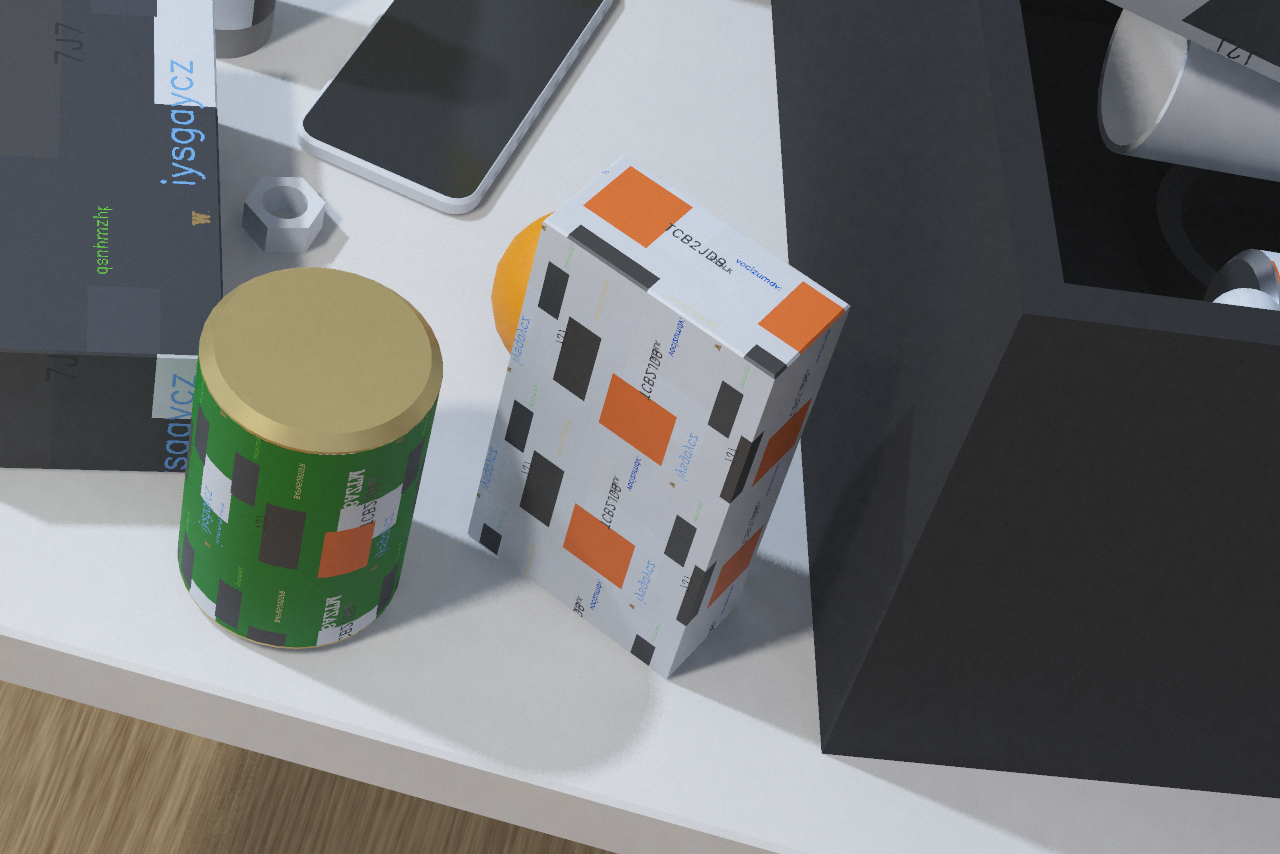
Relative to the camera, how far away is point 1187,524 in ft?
2.576

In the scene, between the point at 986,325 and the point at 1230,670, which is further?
the point at 1230,670

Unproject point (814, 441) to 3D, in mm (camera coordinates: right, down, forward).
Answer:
(62, 5, 941)

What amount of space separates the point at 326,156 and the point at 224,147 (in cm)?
3.8

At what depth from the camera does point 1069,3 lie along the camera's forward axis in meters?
1.137

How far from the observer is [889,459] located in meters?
0.835

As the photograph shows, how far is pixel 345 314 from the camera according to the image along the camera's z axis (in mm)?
812

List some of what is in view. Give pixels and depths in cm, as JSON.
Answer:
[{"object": "box", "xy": [650, 411], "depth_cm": 81.0}]

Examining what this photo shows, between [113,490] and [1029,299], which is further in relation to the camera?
[113,490]

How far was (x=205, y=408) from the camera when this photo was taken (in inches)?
31.35

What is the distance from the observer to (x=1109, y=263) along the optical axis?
3.450 ft

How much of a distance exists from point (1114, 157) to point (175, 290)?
1.371 feet

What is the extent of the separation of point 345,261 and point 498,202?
6.9 cm

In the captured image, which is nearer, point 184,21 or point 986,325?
point 986,325

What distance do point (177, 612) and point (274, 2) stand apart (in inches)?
11.01

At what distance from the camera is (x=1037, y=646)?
0.832m

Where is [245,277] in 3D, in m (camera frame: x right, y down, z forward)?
(-0.143, -0.054, 0.962)

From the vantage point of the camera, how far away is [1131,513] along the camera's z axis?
78.1cm
